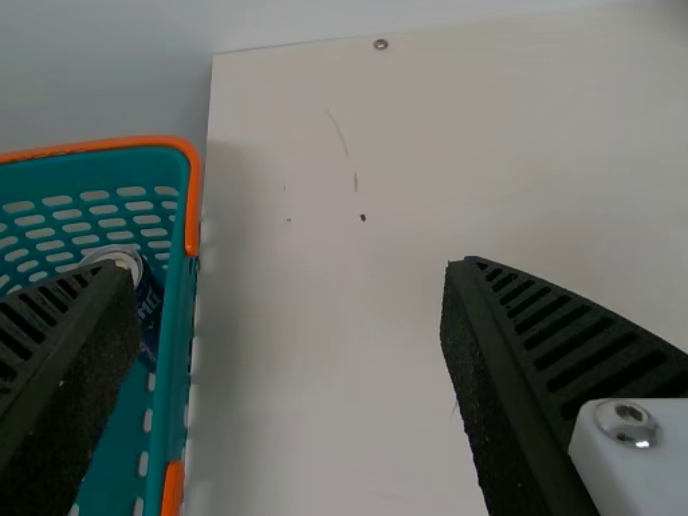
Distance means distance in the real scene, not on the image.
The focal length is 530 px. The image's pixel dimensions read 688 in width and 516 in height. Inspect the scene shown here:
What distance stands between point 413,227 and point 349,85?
6.59 inches

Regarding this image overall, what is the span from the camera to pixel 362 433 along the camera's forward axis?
0.326m

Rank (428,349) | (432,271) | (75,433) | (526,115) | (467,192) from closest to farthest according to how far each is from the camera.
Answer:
1. (75,433)
2. (428,349)
3. (432,271)
4. (467,192)
5. (526,115)

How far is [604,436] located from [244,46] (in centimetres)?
52.2

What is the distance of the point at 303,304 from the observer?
371 millimetres

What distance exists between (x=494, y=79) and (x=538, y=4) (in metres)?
0.108

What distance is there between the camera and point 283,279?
38.2cm

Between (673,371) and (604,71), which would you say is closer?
(673,371)

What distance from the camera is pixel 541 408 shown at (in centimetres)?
7.9

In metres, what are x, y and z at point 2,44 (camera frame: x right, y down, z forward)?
(-0.335, -0.208, 0.484)

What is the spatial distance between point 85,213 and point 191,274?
7.45 inches

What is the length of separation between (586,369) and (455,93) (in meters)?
0.419

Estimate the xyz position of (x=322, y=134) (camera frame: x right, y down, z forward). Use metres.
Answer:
(-0.019, -0.108, 0.451)

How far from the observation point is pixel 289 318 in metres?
0.367

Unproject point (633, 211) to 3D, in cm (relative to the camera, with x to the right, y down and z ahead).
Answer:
(21.5, -3.5, 39.2)

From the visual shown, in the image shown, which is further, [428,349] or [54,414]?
[428,349]

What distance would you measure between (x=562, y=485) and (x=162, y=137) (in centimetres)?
39.1

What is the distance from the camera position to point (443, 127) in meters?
0.445

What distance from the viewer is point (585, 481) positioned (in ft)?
0.224

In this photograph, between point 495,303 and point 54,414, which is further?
point 495,303

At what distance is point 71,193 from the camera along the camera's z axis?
443mm

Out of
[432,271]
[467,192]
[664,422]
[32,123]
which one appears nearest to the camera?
[664,422]

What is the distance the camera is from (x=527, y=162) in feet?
1.381
